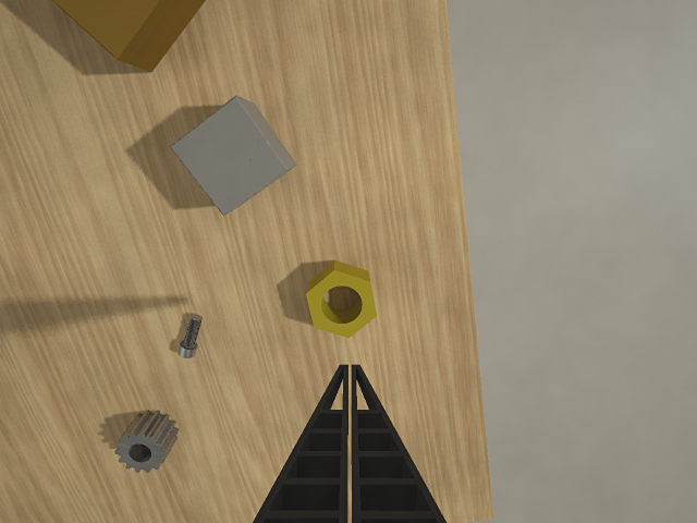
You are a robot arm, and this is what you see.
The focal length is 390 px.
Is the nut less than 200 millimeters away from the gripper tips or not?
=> Yes.
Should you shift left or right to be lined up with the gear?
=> Left.
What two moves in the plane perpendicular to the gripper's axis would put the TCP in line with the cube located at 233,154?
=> Left: 46 millimeters and up: 68 millimeters.
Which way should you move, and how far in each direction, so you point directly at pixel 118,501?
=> Left: 146 millimeters and down: 145 millimeters.
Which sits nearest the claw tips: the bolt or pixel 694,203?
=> The bolt.
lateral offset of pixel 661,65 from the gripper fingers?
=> Right: 143 millimeters.
